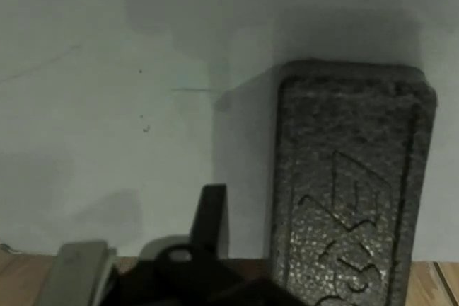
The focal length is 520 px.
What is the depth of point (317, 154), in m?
0.181
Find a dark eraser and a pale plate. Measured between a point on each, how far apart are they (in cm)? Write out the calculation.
Dark eraser: pixel (353, 191), depth ≈ 18.5 cm
Pale plate: pixel (94, 126), depth ≈ 20.3 cm
Offset in the image plane ≈ 10.2 cm
Depth offset = 20.3 − 18.5 = 1.8 cm
Straight-line distance = √(offset in the image plane² + depth offset²) = √(10.2² + 1.8²) = 10.4 cm
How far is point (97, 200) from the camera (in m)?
0.212
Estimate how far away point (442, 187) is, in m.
0.200
